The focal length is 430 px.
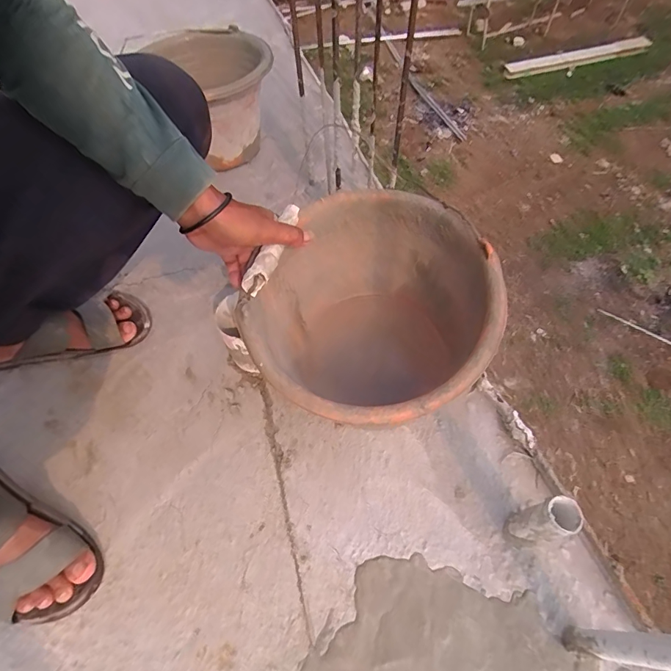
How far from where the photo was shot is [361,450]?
1.819 feet

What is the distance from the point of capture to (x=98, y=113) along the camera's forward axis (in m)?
0.362

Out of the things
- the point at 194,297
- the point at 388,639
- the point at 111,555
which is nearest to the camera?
the point at 388,639

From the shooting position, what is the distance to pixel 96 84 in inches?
14.22

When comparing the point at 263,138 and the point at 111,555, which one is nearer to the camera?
the point at 111,555

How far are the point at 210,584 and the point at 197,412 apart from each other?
0.212 meters

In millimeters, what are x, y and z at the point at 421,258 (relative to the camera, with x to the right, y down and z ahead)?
(110, -99, 547)

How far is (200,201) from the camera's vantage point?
0.406 meters

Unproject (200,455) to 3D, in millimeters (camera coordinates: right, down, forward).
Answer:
(-177, 158, 560)

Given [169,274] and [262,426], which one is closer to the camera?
[262,426]

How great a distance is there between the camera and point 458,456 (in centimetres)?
53.7

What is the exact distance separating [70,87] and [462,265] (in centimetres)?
41.8

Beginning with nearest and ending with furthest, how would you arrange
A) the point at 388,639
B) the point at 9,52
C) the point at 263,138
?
the point at 9,52 < the point at 388,639 < the point at 263,138

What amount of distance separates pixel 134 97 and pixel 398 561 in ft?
1.776

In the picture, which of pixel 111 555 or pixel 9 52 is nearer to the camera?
pixel 9 52

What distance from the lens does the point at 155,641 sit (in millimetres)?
454

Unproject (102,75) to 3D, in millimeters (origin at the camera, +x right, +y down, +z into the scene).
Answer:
(-199, -222, 364)

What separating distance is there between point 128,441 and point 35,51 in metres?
0.439

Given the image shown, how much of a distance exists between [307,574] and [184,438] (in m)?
0.235

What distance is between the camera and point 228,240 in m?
0.431

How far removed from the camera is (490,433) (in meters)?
0.547

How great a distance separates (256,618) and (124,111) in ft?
1.708

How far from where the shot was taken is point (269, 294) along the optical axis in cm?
49.0
